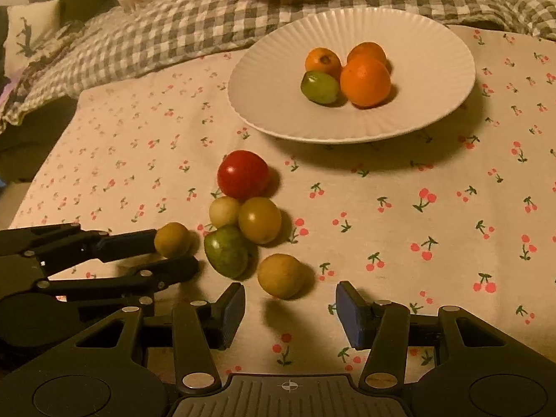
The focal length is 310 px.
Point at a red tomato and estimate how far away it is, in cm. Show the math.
Location: (242, 171)
Opposite edges: (219, 167), (267, 183)
Size in the image = sqrt((267 - 219)**2 + (183 - 167)**2) = 51 px
Actual size ~ 3.8 cm
Depth = focal length * actual size / size in the image = 310 * 3.8 / 51 = 23.1 cm
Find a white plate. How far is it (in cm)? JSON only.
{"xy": [430, 60], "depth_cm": 23.2}
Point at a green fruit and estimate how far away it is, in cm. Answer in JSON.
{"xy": [319, 86], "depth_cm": 24.4}
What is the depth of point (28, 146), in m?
0.72
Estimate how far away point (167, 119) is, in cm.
32.5
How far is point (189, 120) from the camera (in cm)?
30.1
